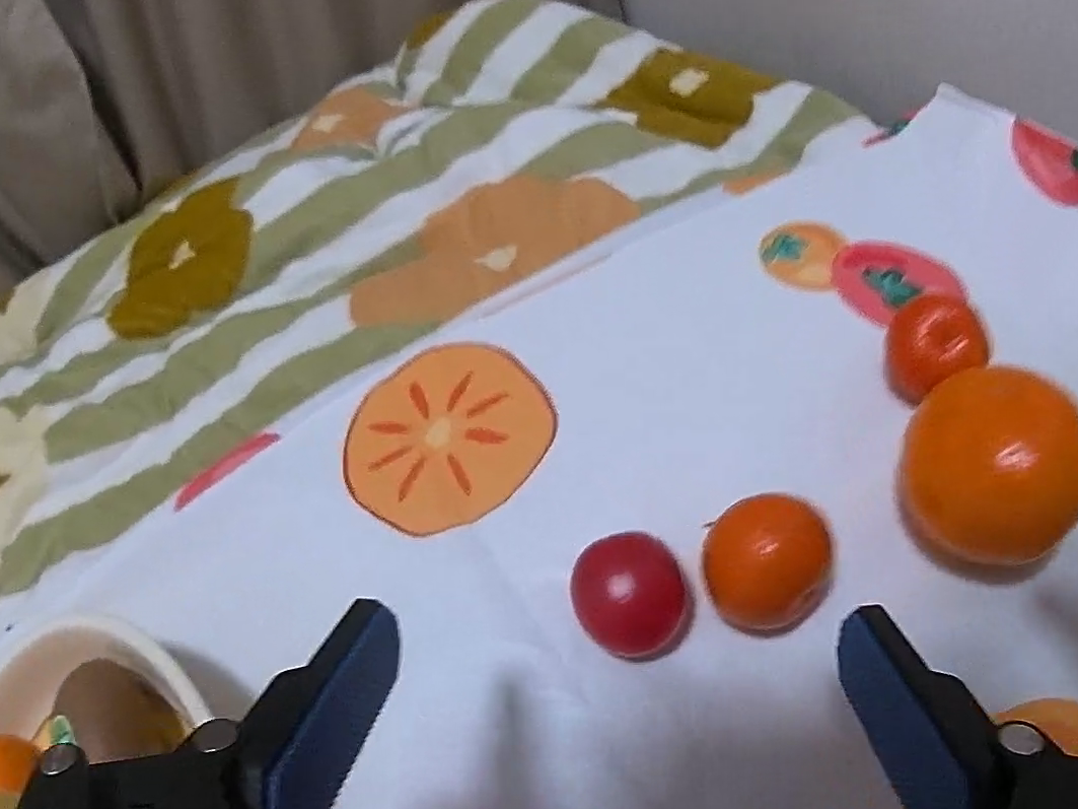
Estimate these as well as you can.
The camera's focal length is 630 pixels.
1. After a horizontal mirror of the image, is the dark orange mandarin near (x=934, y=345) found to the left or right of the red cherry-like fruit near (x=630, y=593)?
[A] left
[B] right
[A]
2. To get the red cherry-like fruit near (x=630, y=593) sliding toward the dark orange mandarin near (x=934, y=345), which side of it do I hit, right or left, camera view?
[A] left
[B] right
[A]
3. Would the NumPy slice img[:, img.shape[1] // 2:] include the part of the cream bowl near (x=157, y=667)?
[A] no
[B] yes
[A]
